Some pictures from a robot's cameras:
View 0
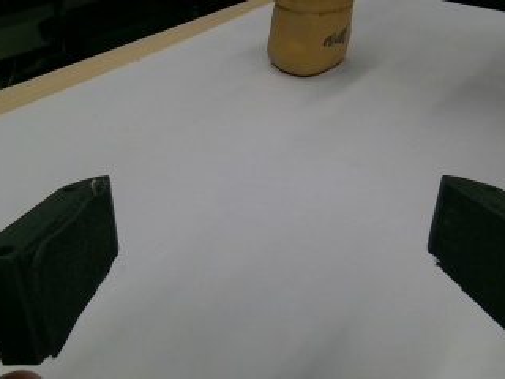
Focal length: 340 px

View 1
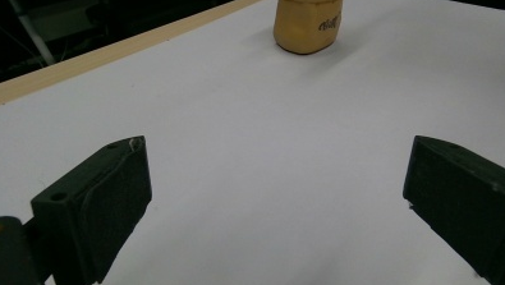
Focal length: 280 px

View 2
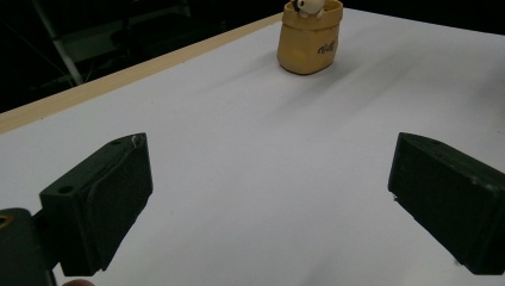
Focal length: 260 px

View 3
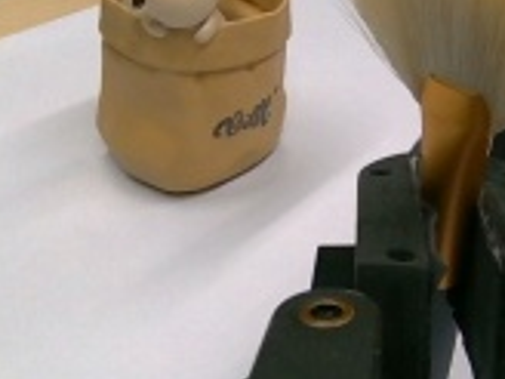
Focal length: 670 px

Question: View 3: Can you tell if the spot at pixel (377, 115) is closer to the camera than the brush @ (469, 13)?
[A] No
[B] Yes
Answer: A

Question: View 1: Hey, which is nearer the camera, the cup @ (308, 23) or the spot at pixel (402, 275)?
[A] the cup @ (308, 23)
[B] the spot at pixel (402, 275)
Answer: B

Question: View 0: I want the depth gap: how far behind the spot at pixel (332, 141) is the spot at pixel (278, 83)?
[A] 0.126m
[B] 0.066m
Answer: B

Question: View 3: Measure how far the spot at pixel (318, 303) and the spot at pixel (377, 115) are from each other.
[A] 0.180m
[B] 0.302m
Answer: B

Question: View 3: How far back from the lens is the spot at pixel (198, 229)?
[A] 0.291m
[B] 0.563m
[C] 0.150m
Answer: A

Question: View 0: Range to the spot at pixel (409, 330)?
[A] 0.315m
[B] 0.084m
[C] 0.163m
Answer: C

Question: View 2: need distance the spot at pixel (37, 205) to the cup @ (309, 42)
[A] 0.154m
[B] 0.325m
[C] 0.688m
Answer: B

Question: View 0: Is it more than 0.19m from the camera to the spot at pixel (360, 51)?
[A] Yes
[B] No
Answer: A

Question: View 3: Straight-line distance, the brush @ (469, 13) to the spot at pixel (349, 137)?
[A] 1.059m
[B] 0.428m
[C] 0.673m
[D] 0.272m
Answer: D

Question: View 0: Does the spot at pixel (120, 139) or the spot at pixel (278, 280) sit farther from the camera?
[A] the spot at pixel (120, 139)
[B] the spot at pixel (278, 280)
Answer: A

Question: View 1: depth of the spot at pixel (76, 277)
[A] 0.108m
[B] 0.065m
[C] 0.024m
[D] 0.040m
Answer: B

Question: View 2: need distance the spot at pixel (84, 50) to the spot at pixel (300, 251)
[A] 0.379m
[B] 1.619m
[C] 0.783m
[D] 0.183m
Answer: B

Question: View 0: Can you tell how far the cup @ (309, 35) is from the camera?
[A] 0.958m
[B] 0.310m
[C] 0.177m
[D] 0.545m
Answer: B

